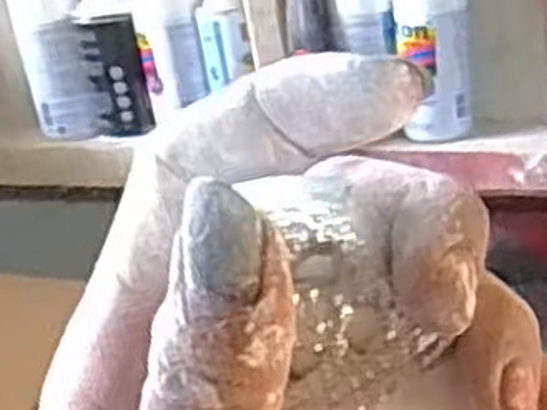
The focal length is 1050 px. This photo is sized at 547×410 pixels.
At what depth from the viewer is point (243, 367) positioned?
6.15 inches

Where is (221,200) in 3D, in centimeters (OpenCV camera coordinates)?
(-0.7, -0.1, 15.3)

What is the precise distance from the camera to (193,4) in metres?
1.037

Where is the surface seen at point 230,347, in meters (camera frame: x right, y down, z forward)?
(-0.006, 0.021, 0.156)

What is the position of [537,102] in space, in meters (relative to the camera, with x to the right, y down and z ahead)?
(0.245, -0.098, 0.966)

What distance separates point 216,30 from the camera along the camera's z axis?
101.5 centimetres

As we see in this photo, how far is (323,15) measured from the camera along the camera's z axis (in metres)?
0.952

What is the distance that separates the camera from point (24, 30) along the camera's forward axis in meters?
1.117

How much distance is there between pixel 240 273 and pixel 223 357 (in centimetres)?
1.3

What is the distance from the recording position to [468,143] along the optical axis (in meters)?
0.922

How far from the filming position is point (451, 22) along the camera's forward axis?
90.9 cm

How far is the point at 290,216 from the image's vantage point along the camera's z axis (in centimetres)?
16.7

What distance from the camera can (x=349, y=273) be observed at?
0.167 m
